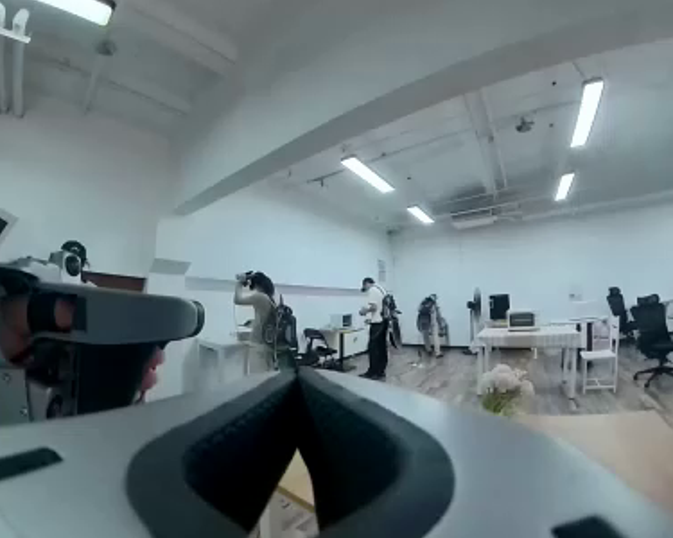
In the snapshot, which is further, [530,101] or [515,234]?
[515,234]

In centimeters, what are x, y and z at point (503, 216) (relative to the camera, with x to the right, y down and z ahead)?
(355.4, -104.6, 531.1)

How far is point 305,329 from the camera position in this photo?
166.30 inches

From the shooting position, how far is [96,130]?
1886 millimetres

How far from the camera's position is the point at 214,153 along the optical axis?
191.7 centimetres

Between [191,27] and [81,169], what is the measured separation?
5.601ft

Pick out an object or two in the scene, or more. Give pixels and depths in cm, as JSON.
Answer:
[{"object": "flowers", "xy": [501, 386], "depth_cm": 65.7}]

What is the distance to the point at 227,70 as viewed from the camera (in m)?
1.837

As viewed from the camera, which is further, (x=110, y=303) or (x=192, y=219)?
(x=192, y=219)

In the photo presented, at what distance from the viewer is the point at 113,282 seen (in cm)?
214.5

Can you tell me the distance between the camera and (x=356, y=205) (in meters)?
5.347

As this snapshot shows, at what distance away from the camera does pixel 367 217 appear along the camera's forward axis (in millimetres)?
5848

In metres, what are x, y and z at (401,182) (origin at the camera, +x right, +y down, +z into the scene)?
(1.207, -1.571, 4.786)

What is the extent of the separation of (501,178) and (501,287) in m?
2.264

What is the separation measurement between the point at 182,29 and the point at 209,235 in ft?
7.255

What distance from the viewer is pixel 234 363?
3.169m

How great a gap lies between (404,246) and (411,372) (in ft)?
10.669

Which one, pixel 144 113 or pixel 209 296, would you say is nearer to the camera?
pixel 144 113
